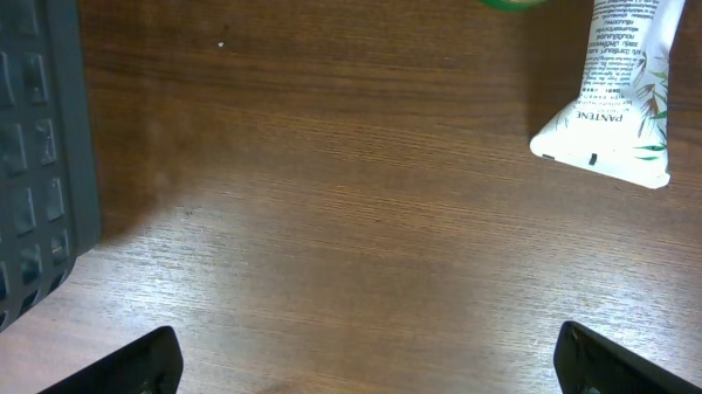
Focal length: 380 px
Is the tube further left than the gripper is? Answer yes or no.
No
would 0.1 m of forward travel leave the gripper short of the tube
Answer yes or no.
Yes
Up or down from the gripper's aim in the wrist cam: how far to the tube? I need it in m.
Up: 0.020 m
